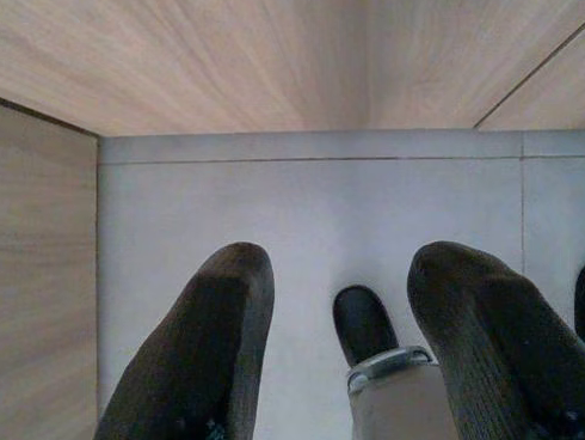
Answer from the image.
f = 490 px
Q: So how far away from us is pixel <108, 211> in this picture, in cm? Number only.
A: 69.6
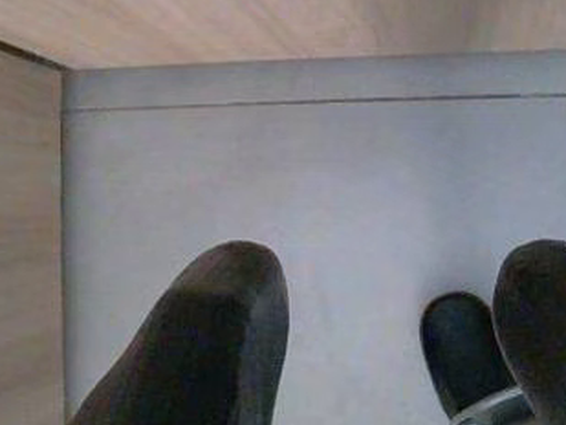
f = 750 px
Q: So how far away from us is pixel <13, 339> in this picture, in cm? Number only.
A: 62.5
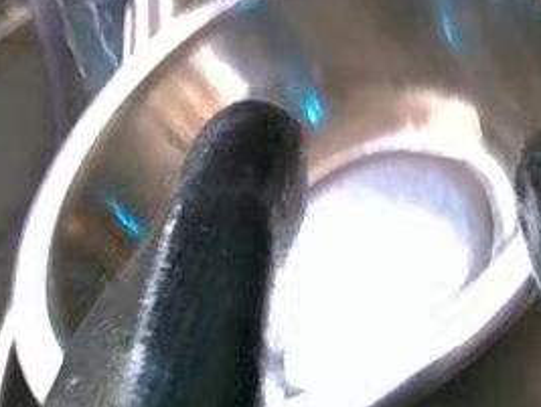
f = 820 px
Q: So how far away from us is pixel <396, 21> in this picture, in cm? Number only.
A: 18.6
